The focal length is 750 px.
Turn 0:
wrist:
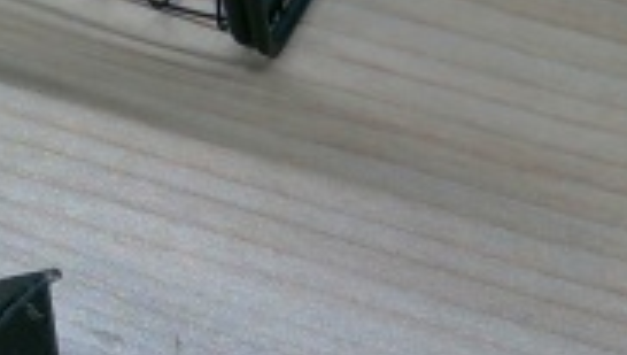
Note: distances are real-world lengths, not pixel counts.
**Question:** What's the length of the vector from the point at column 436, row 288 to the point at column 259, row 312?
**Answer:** 25 millimetres

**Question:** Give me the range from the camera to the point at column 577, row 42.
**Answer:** 125 millimetres

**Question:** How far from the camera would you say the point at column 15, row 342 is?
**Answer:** 76 millimetres

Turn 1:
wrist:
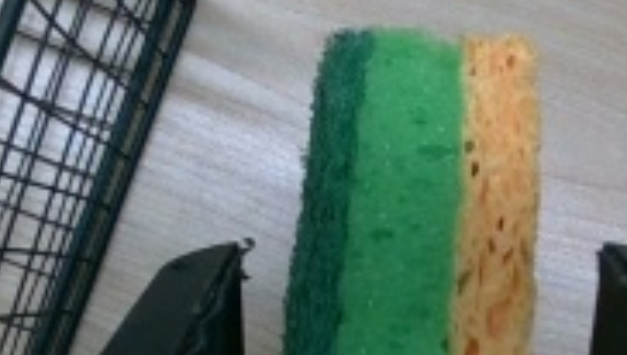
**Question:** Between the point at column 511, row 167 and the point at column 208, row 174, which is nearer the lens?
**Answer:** the point at column 511, row 167

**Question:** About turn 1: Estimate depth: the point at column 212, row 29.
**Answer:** 183 millimetres

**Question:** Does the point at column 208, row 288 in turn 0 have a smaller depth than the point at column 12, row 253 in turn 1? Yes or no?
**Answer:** yes

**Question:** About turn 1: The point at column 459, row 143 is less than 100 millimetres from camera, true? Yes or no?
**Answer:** yes

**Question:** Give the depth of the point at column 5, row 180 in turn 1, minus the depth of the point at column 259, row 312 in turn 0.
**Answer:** 76 millimetres

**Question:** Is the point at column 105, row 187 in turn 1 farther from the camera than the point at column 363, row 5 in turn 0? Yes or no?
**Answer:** yes

